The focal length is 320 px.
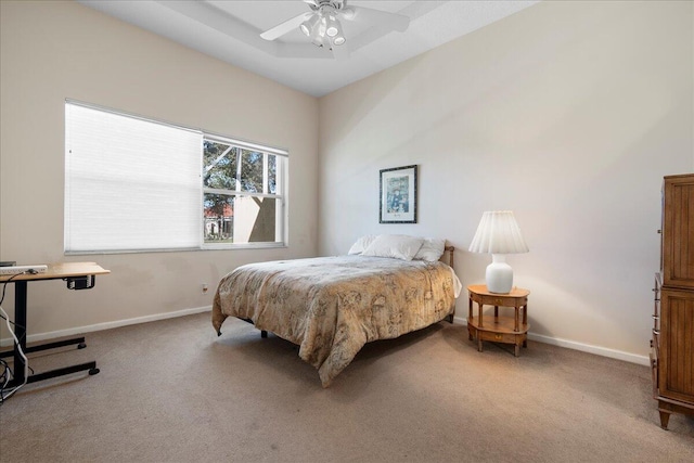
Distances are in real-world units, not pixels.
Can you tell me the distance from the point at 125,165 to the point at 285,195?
2.04 metres

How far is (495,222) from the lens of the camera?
2.68 metres

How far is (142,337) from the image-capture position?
2.92m

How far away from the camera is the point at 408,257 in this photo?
3303 millimetres

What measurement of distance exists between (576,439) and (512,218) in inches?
63.9

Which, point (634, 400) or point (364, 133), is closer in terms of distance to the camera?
point (634, 400)

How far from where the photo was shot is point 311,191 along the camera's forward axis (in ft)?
16.7

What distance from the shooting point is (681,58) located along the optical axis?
230 centimetres

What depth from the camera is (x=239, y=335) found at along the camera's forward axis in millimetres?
3023

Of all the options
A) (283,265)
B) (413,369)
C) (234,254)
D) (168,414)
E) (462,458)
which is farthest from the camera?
(234,254)

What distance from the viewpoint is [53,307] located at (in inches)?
113

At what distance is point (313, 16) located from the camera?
7.84 feet

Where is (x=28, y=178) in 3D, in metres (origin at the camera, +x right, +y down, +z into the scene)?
(-2.75, -0.46, 2.75)

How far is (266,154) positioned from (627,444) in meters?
4.54

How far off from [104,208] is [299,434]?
3.00 metres

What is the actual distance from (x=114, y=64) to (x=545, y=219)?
14.5 ft

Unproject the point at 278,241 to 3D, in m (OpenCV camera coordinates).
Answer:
(-1.04, 0.15, 4.80)

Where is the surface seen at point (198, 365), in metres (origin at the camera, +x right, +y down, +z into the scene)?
(-1.09, 0.99, 2.35)

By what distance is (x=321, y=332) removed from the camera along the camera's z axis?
2082mm

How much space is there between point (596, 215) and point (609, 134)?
651 millimetres

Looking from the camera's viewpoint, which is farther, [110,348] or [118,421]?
[110,348]

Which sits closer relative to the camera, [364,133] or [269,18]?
[269,18]

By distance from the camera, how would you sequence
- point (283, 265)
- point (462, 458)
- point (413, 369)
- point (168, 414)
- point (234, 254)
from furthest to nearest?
point (234, 254) > point (283, 265) > point (413, 369) > point (168, 414) > point (462, 458)
